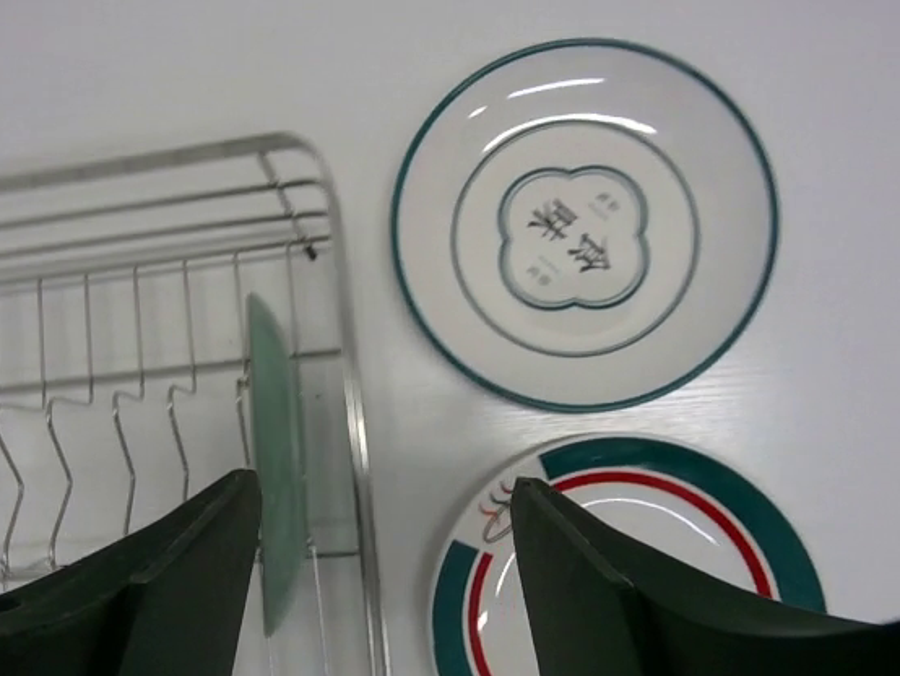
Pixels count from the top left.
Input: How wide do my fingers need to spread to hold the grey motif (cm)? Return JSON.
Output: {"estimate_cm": 7.8}
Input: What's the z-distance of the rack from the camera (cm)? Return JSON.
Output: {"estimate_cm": 38.4}
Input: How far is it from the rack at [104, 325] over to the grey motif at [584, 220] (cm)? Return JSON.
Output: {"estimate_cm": 28.8}
